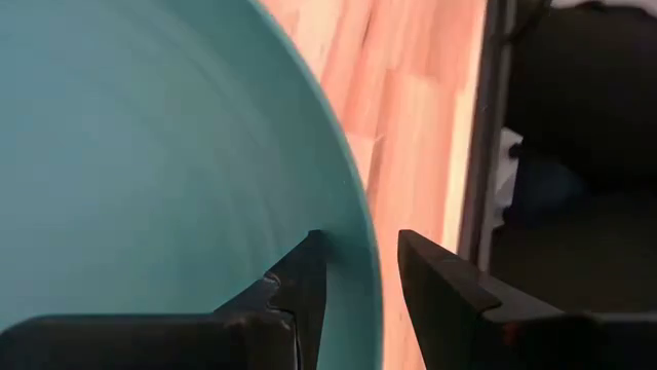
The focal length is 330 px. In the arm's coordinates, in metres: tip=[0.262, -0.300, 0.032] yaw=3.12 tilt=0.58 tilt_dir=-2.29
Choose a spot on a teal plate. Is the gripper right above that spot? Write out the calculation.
Teal plate: pixel (124, 61)
Spot straight below the gripper: (325, 240)
Offset right in the picture ≈ -0.076 m
Offset up in the picture ≈ 0.063 m
Picture right, in the arm's axes = (cos(yaw), sin(yaw)) = (cos(3.12), sin(3.12)) = (-1.000, 0.022)
Picture up, in the arm's axes = (-sin(yaw), cos(yaw)) = (-0.022, -1.000)
Move = offset right * picture right + offset up * picture up = -0.076 * (-1.000, 0.022) + 0.063 * (-0.022, -1.000) = (0.075, -0.065) m
Target = tip + move = (0.262, -0.300) + (0.075, -0.065) = (0.337, -0.365) m
Length of the move = sqrt(0.075^2 + (-0.065)^2) = 0.099 m
Lined up (within 0.02 m)? 0.099 >= 0.02, so no
